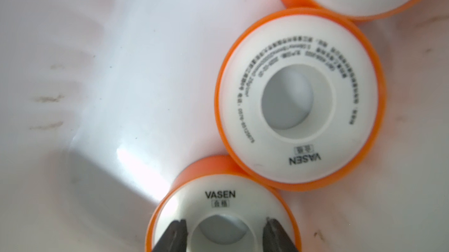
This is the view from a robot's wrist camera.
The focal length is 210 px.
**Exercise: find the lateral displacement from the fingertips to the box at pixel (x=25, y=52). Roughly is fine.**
left 8 centimetres

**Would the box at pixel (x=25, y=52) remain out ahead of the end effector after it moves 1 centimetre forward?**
yes

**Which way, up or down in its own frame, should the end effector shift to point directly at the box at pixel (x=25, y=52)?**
up

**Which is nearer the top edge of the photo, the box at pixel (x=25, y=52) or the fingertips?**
the box at pixel (x=25, y=52)

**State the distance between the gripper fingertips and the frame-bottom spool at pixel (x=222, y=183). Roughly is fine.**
approx. 2 centimetres

